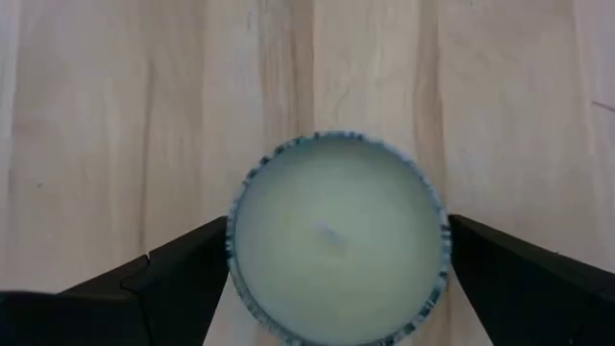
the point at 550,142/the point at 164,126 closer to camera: the point at 550,142
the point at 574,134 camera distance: 10 cm
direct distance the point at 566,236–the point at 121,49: 19 cm
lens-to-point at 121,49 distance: 14 cm
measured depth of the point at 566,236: 10 cm
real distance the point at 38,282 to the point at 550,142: 21 cm
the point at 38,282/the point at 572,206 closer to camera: the point at 572,206
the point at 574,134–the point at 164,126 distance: 15 cm
